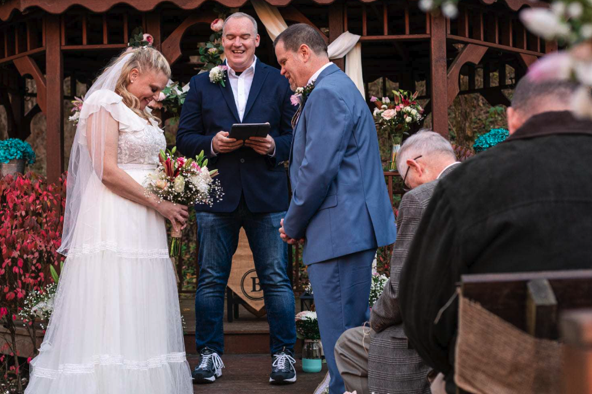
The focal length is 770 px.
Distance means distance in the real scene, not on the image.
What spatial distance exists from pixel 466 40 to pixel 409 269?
5558 mm

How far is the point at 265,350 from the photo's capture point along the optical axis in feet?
22.5

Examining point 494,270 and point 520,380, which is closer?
point 520,380

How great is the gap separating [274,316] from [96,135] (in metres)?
1.84

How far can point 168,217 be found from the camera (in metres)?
4.86

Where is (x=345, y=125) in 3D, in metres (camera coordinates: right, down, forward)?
(0.29, -0.41, 4.43)

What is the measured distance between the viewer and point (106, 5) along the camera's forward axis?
23.8 ft

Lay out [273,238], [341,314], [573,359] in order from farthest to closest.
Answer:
[273,238]
[341,314]
[573,359]

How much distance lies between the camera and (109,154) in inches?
185

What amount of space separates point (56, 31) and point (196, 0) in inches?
61.3

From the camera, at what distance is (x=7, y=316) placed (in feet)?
20.9

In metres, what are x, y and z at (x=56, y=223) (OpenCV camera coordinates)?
(-2.06, 0.22, 6.57)

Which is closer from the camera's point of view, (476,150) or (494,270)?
(494,270)

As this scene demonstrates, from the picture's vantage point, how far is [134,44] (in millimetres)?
7457

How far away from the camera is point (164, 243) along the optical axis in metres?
4.97

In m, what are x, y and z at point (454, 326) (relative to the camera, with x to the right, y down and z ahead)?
(0.51, 0.41, 2.49)

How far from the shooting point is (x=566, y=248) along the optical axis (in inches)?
89.8

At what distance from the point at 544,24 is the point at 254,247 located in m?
4.34

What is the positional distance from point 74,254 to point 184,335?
2.25m

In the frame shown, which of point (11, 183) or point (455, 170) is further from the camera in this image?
point (11, 183)

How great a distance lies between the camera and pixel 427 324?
255cm

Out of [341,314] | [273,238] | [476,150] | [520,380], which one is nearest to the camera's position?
[520,380]

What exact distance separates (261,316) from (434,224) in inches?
213
